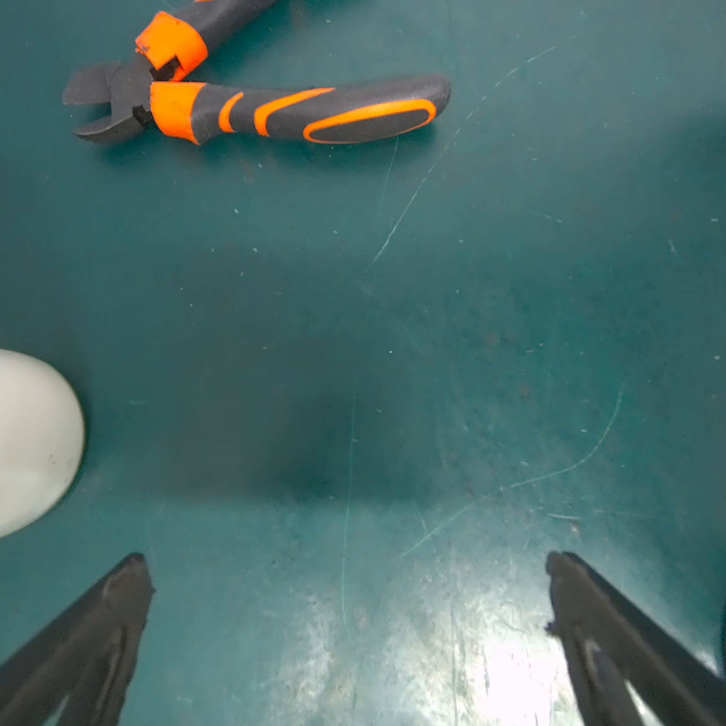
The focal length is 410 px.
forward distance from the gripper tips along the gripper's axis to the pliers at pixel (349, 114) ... 11.5 centimeters
